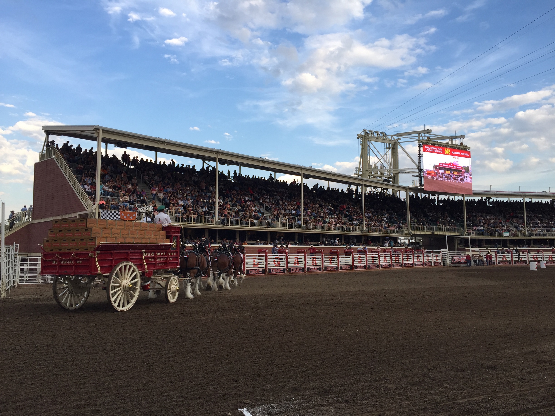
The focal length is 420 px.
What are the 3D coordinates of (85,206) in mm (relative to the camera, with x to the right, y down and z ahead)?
(-9202, -81, 19906)

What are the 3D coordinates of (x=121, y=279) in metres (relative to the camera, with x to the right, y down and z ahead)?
(-3.33, 1.54, 8.88)

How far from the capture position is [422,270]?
2755 cm

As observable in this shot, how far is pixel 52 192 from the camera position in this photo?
21.8 metres

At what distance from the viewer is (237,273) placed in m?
16.0

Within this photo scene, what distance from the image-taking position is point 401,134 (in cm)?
4562

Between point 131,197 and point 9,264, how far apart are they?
31.1 ft

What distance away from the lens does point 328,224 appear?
3347 cm

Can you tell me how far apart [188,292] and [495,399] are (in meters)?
8.92

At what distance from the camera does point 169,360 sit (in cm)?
538

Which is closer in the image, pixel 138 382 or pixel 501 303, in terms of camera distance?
pixel 138 382

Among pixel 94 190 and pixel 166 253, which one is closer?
pixel 166 253

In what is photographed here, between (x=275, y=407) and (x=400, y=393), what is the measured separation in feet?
4.50

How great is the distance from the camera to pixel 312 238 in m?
34.2

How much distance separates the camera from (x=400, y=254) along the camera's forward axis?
3122 centimetres

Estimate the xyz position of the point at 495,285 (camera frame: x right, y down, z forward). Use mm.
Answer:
(8940, 3166, 17047)

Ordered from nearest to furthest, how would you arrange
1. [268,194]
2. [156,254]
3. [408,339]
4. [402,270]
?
1. [408,339]
2. [156,254]
3. [402,270]
4. [268,194]

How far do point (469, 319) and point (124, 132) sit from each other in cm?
1950

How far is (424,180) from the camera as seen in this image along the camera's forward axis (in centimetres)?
4309

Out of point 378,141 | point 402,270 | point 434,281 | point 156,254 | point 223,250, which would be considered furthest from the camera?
point 378,141

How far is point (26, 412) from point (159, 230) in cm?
645

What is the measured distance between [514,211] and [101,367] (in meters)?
56.6
